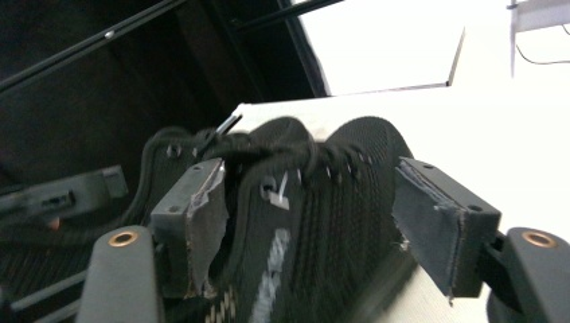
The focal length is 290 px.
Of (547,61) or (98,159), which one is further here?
(547,61)

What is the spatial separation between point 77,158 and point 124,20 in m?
0.535

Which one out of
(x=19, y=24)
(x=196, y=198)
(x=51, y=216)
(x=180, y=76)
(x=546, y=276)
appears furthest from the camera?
(x=180, y=76)

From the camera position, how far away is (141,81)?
3.817ft

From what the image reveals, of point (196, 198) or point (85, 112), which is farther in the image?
point (85, 112)

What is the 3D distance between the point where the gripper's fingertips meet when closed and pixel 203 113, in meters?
1.336

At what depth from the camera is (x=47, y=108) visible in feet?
3.220

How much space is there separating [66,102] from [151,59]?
34.2 cm

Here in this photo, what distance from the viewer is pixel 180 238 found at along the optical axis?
0.076m

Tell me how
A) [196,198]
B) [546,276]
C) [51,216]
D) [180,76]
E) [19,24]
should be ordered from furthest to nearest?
[180,76], [19,24], [51,216], [196,198], [546,276]

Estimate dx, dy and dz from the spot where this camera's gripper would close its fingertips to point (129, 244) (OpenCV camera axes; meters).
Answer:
(-0.045, 0.013, -0.044)

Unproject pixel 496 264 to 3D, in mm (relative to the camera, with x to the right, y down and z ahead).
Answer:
(51, 25, 70)

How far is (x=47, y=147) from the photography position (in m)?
1.007

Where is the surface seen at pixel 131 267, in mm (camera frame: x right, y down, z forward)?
(-32, 22, 61)

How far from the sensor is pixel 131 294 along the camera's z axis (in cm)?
5.5

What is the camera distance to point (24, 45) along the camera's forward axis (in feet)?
3.004

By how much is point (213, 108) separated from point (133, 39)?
0.427 metres

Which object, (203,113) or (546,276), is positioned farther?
(203,113)

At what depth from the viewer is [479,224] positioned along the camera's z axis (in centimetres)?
7.3

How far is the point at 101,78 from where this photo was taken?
1.067 meters

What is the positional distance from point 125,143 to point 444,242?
129.6 centimetres

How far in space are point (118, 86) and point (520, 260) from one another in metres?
1.292

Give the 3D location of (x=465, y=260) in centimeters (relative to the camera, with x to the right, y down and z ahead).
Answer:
(4.8, 2.6, 7.6)

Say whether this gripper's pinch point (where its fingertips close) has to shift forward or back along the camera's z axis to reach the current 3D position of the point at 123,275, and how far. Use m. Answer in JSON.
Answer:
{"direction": "back", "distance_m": 0.053}

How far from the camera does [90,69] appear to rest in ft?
3.408

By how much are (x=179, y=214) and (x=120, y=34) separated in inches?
48.54

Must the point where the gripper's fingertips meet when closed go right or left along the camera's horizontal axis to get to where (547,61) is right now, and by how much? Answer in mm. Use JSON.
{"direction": "right", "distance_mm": 1327}
